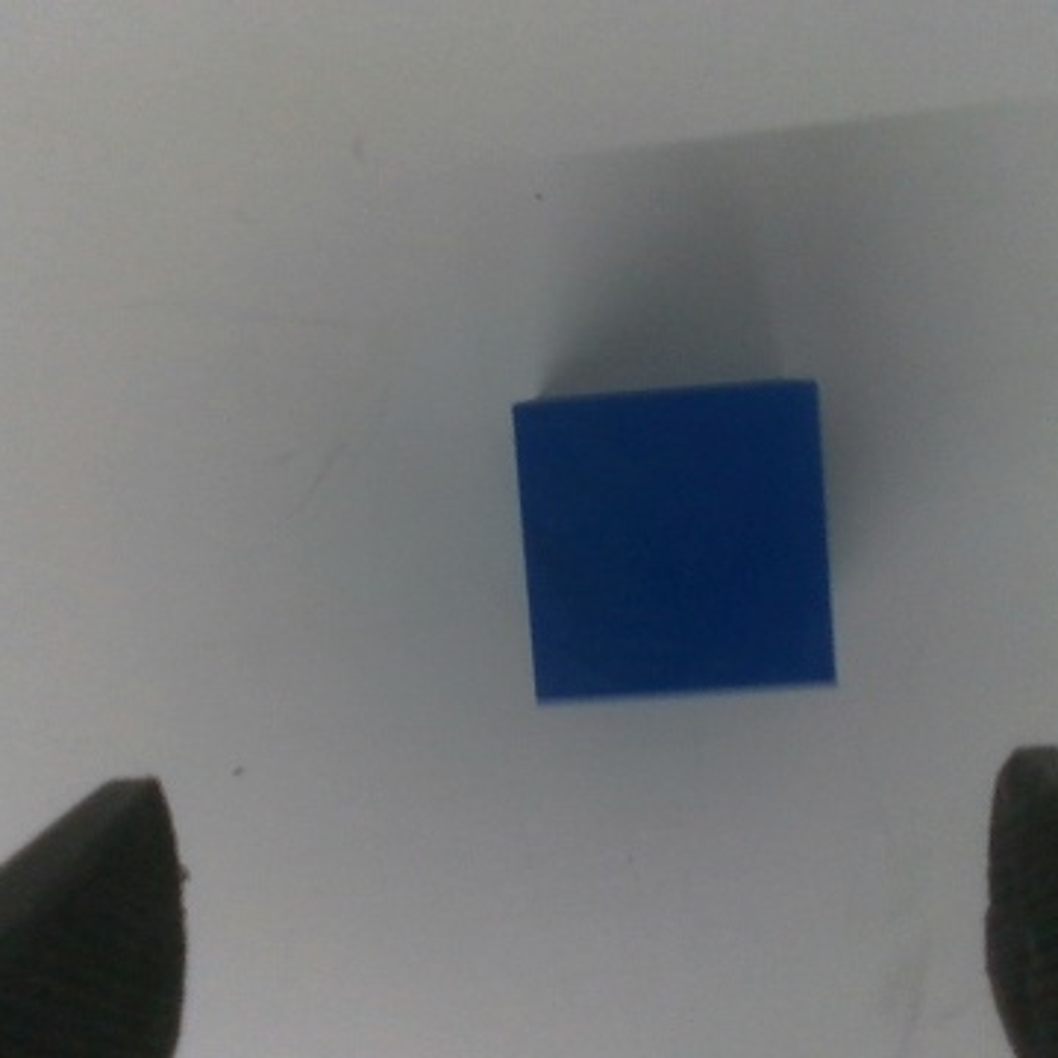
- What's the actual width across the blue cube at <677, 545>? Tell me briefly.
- Roughly 45 millimeters.
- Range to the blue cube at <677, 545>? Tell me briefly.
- Somewhere near 199 millimeters.
